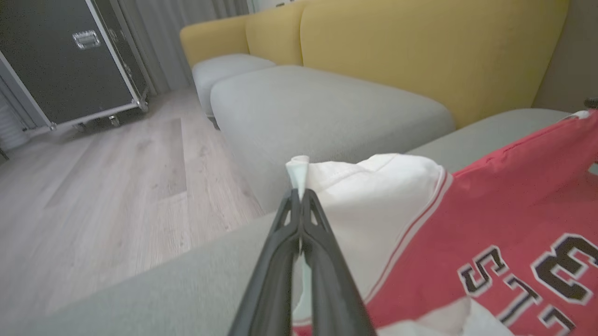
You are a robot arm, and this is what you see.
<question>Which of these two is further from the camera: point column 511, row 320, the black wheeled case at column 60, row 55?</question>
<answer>the black wheeled case at column 60, row 55</answer>
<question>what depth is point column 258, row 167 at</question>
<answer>58.2 cm</answer>
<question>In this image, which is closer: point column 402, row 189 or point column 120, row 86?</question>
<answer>point column 402, row 189</answer>
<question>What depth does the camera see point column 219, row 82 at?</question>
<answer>125.4 cm</answer>
